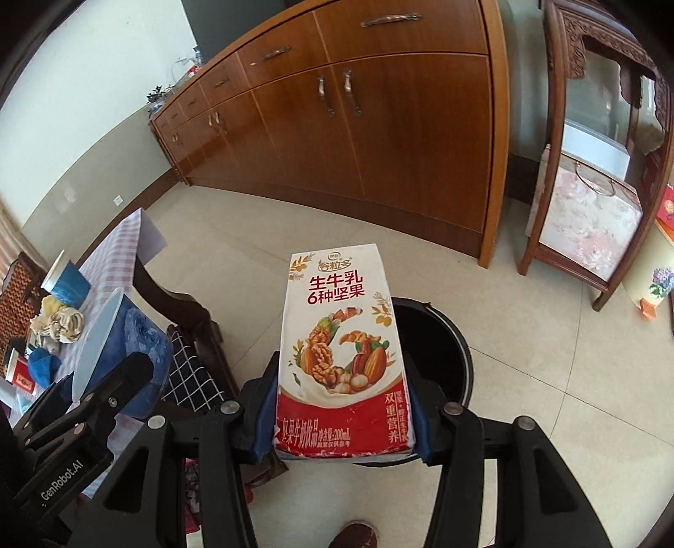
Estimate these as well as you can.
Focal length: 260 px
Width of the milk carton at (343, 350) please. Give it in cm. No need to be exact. 5 centimetres
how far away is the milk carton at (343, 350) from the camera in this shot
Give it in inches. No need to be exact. 4 inches
